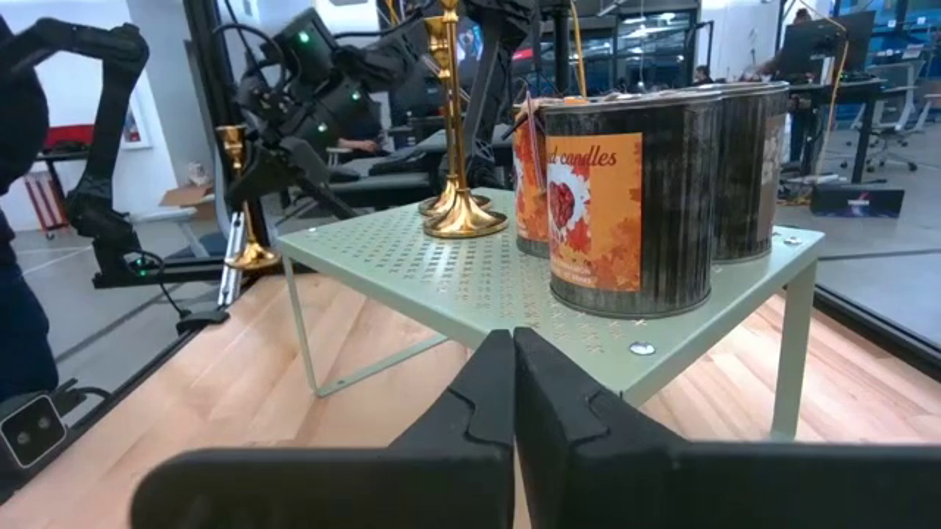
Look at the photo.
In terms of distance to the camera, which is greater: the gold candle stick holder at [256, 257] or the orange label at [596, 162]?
It would be the gold candle stick holder.
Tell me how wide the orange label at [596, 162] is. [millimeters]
I'd say 36 mm.
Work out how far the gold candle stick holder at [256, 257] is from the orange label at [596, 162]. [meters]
Somewhere around 0.687 m.
